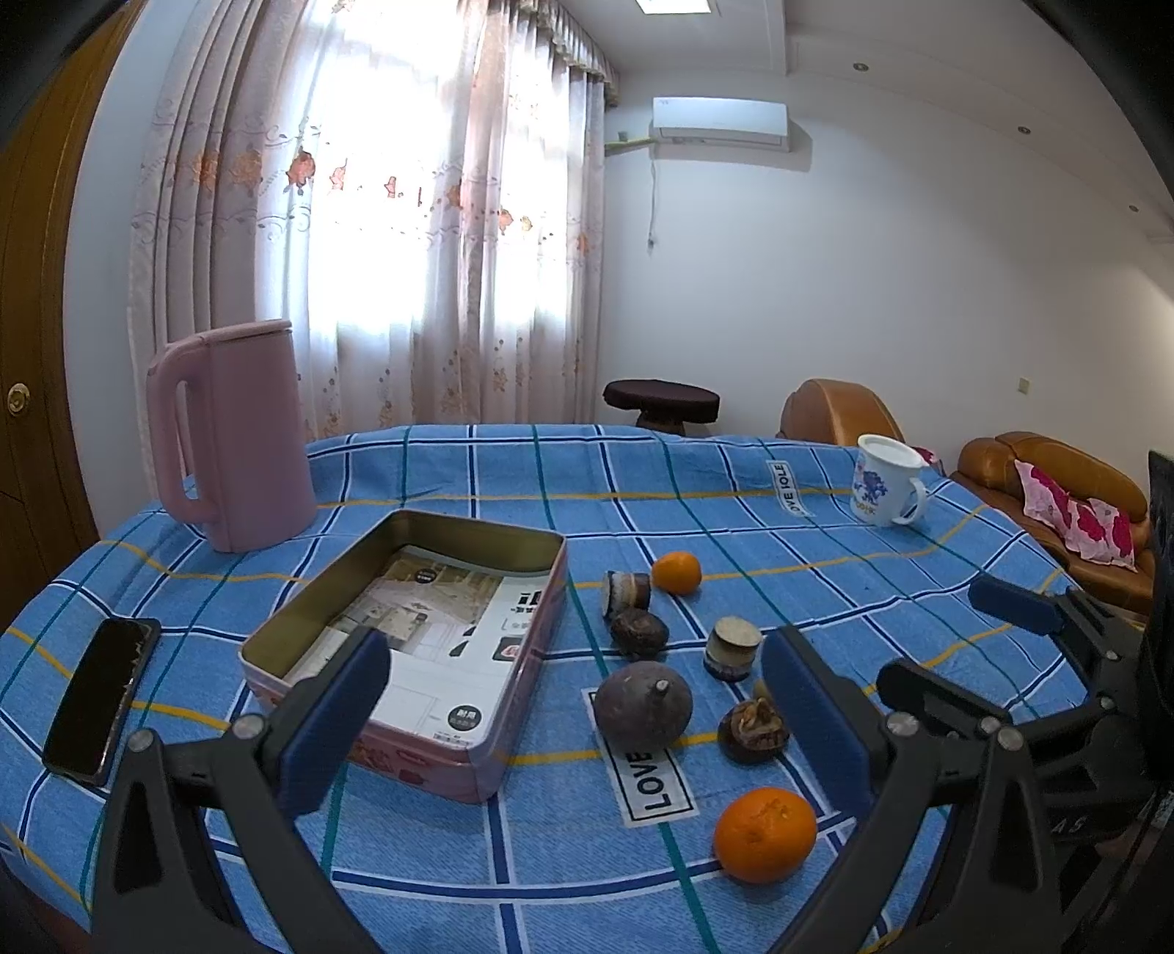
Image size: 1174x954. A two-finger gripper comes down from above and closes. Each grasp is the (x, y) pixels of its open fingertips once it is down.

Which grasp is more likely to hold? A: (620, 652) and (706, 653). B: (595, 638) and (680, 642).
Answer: B

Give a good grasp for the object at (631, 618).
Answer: [[594, 632], [682, 647]]

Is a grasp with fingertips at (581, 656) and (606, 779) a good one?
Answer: No

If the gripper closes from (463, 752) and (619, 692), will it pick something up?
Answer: No

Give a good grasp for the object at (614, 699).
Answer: [[638, 656], [649, 767]]

